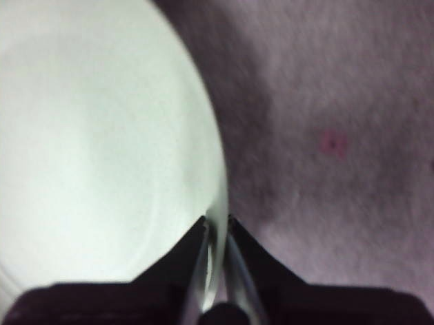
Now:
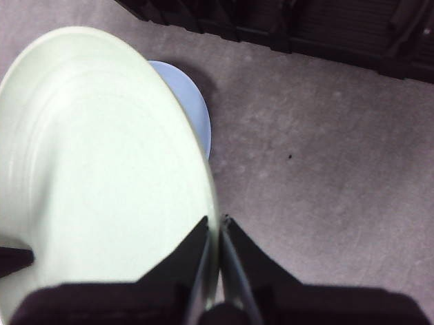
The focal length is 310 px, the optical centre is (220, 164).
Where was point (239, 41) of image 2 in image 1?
out of view
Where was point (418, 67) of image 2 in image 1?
out of view
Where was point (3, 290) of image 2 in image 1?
out of view
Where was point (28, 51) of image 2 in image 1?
out of view
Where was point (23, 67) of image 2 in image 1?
out of view
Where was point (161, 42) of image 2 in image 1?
out of view
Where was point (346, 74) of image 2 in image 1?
out of view
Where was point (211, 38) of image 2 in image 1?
out of view
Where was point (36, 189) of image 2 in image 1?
out of view
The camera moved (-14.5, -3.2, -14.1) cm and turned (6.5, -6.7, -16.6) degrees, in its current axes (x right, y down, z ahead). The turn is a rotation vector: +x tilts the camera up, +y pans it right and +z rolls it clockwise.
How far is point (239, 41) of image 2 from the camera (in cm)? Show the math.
Match in image 1: out of view, so can't triangulate
Depth ≈ 36.0 cm
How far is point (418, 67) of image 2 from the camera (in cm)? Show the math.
Match in image 1: out of view, so can't triangulate
Depth ≈ 26.9 cm
